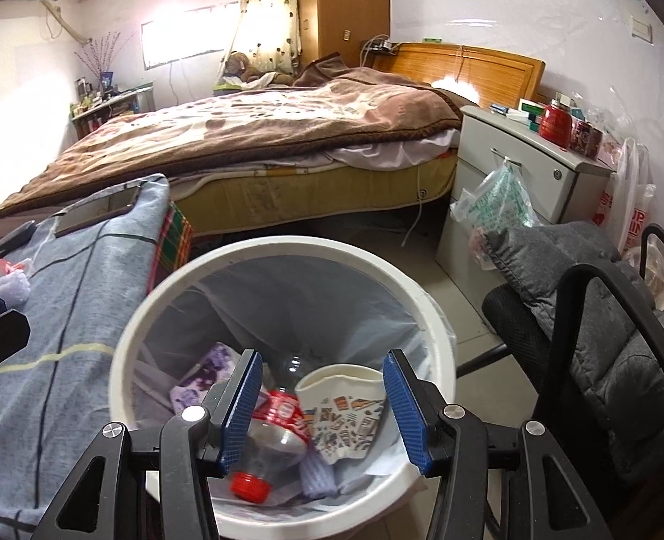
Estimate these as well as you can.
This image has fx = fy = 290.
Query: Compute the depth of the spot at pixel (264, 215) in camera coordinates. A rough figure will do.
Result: 0.76 meters
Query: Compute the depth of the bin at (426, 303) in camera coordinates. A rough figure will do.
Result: 0.20 meters
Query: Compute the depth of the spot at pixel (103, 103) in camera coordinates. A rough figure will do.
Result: 1.57 meters
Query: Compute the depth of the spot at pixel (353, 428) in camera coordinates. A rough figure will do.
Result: 0.21 meters
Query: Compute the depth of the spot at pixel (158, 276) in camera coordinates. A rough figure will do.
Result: 0.30 meters
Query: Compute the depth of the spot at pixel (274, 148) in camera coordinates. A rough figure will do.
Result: 0.70 meters
